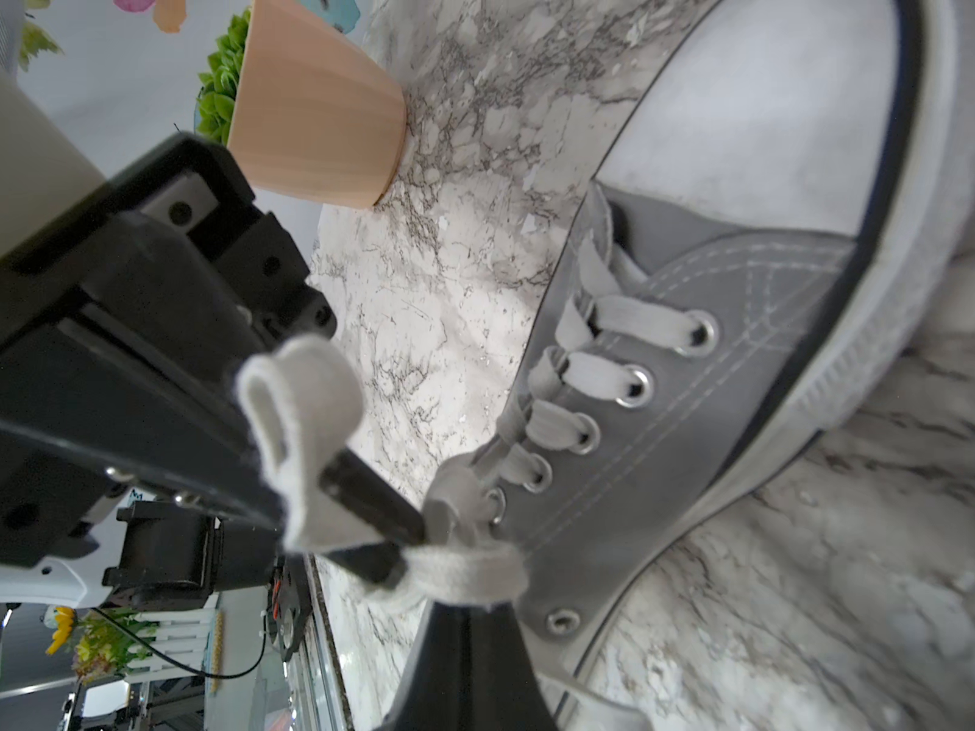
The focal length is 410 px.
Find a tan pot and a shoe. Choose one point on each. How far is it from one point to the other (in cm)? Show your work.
Tan pot: at (320, 113), depth ≈ 30.0 cm
Shoe: at (771, 217), depth ≈ 7.9 cm
Gap in the image plane ≈ 21.7 cm
Depth gap = 30.0 - 7.9 = 22.1 cm
Straight-line distance = √(gap in the image plane² + depth gap²) = √(21.7² + 22.1²) = 31.0 cm
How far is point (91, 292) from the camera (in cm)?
7.3
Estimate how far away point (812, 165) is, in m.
0.07
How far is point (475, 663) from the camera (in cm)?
6.8
